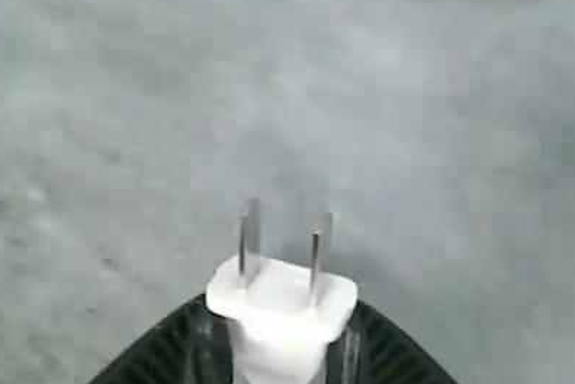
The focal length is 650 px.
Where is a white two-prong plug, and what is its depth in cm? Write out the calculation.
Position in the image: (285, 310)
Edges: (206, 291), (325, 345)
Apparent span = √((325 - 206)² + (345 - 291)²) = 131 px
Actual span ≈ 2.2 cm
Depth = focal length × actual span / apparent span = 650 × 2.2 / 131 = 10.9 cm
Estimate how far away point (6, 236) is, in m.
0.132
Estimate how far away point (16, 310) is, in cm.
13.8
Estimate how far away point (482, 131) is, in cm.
13.5
